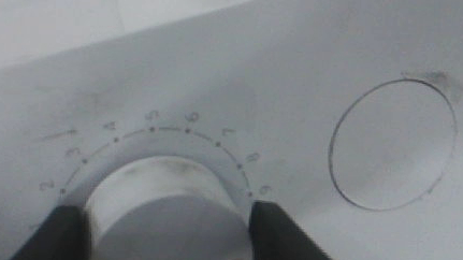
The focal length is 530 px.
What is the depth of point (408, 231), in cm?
14.6
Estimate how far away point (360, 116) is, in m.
0.131
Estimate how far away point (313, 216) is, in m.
0.137
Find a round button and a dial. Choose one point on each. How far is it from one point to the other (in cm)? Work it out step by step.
Round button: pixel (392, 145), depth ≈ 13.5 cm
Dial: pixel (161, 247), depth ≈ 10.7 cm
Gap across the image ≈ 6.1 cm
Depth gap = 13.5 - 10.7 = 2.8 cm
Distance = √(gap across the image² + depth gap²) = √(6.1² + 2.8²) = 6.7 cm
